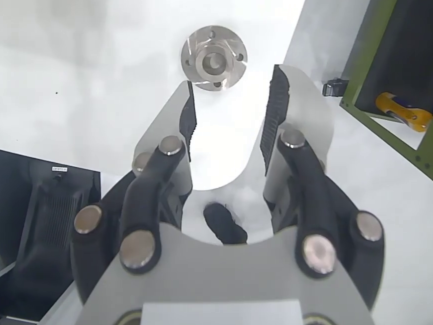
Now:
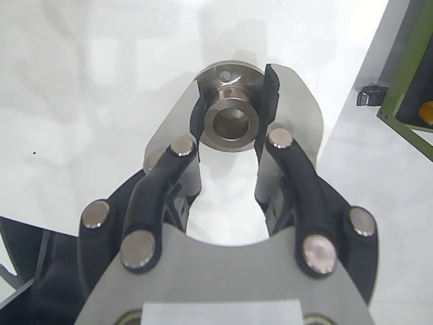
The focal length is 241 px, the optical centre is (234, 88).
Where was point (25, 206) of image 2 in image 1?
[41, 144]
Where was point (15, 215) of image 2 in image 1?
[30, 152]
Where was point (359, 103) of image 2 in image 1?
[324, 93]
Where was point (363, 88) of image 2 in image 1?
[329, 81]
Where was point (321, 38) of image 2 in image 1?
[266, 10]
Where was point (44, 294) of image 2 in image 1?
[26, 275]
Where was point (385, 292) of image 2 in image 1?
hidden
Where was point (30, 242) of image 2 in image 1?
[12, 225]
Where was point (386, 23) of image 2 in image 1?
[348, 23]
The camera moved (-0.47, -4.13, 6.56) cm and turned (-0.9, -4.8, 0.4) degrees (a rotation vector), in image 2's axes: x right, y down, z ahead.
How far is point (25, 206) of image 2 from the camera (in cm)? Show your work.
In image 1: (41, 144)
Lens distortion: too large to triangulate
Depth ≈ 18.2 cm
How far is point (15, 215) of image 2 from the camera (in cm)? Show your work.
In image 1: (30, 152)
Lens distortion: too large to triangulate
Depth ≈ 18.5 cm
